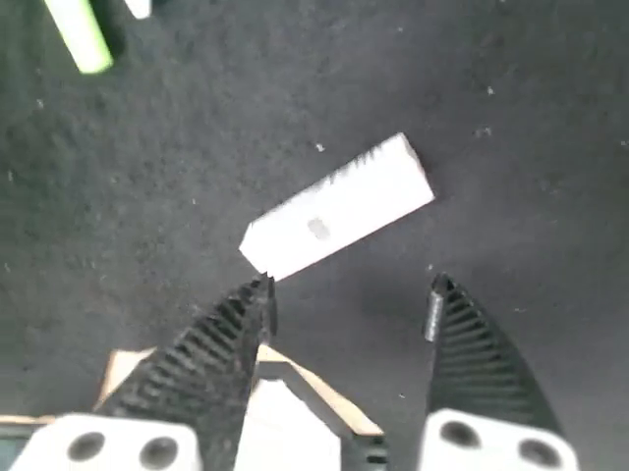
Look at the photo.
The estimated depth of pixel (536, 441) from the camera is seven centimetres.
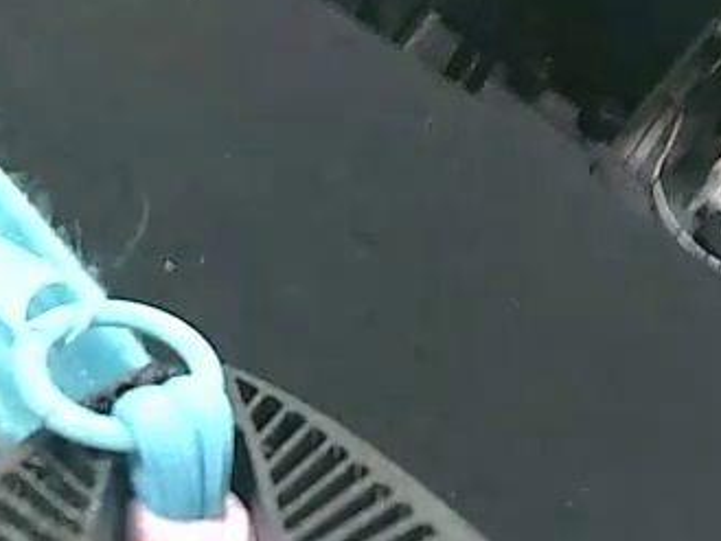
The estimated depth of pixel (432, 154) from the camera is forty-four centimetres.
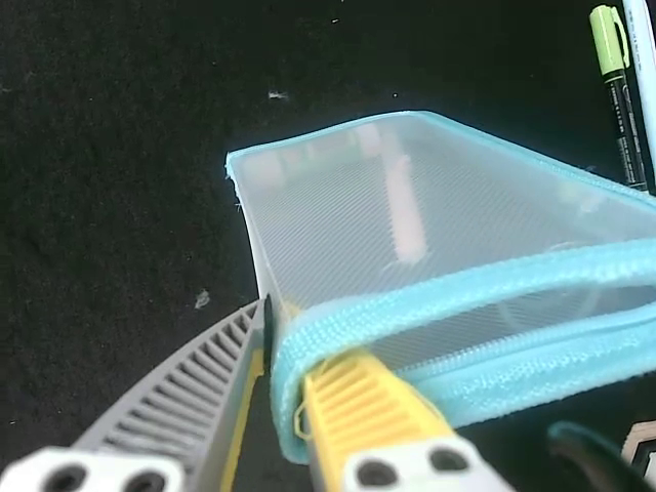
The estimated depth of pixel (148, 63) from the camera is thirty centimetres.
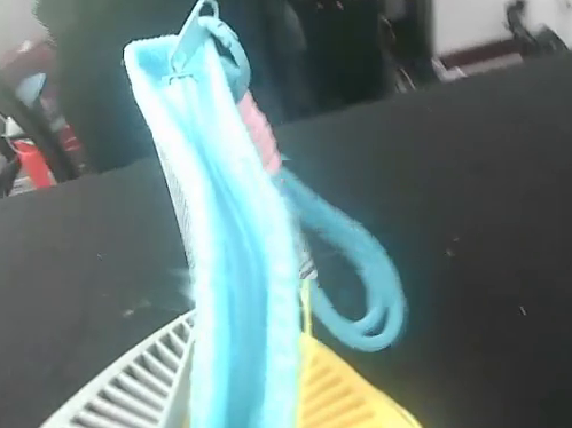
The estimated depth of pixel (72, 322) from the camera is forty centimetres.
